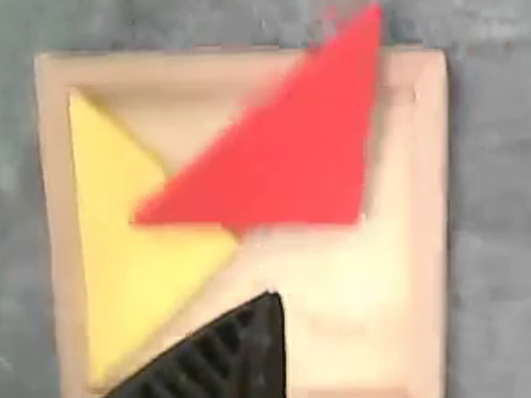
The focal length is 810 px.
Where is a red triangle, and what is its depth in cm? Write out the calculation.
Position in the image: (285, 146)
Opposite edges: (248, 103), (357, 221)
Size in the image = √((357 − 248)² + (221 − 103)²) = 161 px
Actual size ≈ 4.8 cm
Depth = focal length × actual size / size in the image = 810 × 4.8 / 161 = 24.1 cm
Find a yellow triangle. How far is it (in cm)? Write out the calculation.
Position in the image: (130, 256)
Opposite edges: (79, 238), (216, 228)
Size in the image = √((216 − 79)² + (238 − 228)²) = 137 px
Actual size ≈ 4.3 cm
Depth = focal length × actual size / size in the image = 810 × 4.3 / 137 = 25.4 cm
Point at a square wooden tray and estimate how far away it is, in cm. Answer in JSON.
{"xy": [418, 229], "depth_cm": 24.6}
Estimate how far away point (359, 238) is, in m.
0.253
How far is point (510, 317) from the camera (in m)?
0.258
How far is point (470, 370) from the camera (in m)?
0.262
